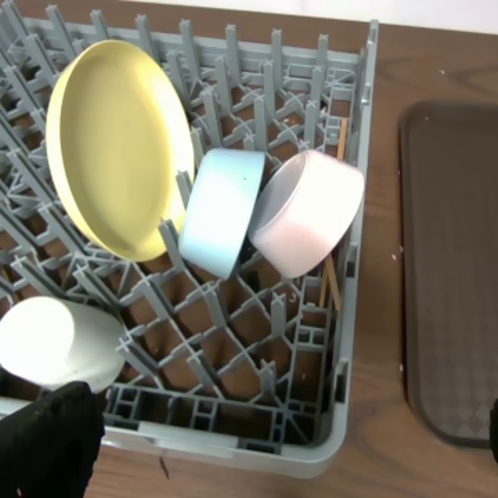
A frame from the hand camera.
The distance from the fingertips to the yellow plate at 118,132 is 35.9 centimetres.
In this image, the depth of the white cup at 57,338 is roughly 31.9 centimetres.
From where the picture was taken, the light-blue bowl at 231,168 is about 35.5 centimetres away.
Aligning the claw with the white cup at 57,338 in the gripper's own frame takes 17.0 centimetres left and 12.5 centimetres down.
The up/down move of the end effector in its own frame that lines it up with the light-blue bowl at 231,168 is 2.6 centimetres down.
